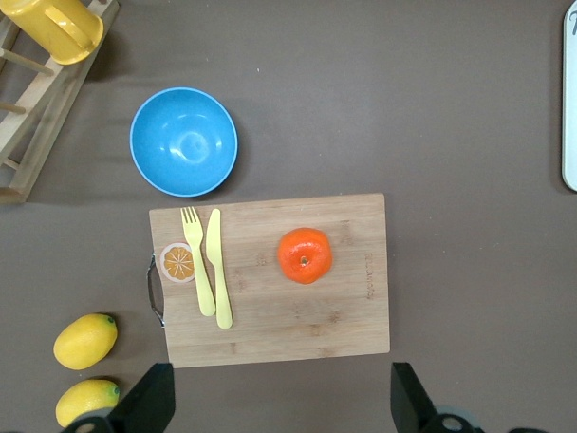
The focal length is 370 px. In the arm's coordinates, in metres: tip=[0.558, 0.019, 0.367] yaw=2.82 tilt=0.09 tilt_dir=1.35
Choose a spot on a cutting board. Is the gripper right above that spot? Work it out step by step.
Cutting board: at (288, 320)
Going straight down, the gripper lands at: (296, 238)
Gap right in the image ≈ -0.017 m
Gap up in the image ≈ -0.130 m
Image right, in the arm's axes = (cos(yaw), sin(yaw)) = (cos(2.82), sin(2.82)) = (-0.949, 0.316)
Image up, in the arm's axes = (-sin(yaw), cos(yaw)) = (-0.316, -0.949)
Move = gap right * image right + gap up * image up = -0.017 * (-0.949, 0.316) + (-0.130) * (-0.316, -0.949) = (0.057, 0.118) m
Goal = tip + move = (0.558, 0.019) + (0.057, 0.118) = (0.615, 0.137) m
Length of the move = sqrt(0.057^2 + 0.118^2) = 0.131 m
Lined up (within 0.02 m)? 0.131 >= 0.02, so no
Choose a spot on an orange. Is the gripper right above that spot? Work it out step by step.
Orange: at (305, 254)
Going straight down, the gripper lands at: (296, 238)
Gap right in the image ≈ 0.010 m
Gap up in the image ≈ -0.018 m
Image right, in the arm's axes = (cos(yaw), sin(yaw)) = (cos(2.82), sin(2.82)) = (-0.949, 0.316)
Image up, in the arm's axes = (-sin(yaw), cos(yaw)) = (-0.316, -0.949)
Move = gap right * image right + gap up * image up = 0.010 * (-0.949, 0.316) + (-0.018) * (-0.316, -0.949) = (-0.004, 0.020) m
Goal = tip + move = (0.558, 0.019) + (-0.004, 0.020) = (0.554, 0.039) m
Length of the move = sqrt((-0.004)^2 + 0.020^2) = 0.02040 m
Lined up (within 0.02 m)? 0.02040 >= 0.02, so no
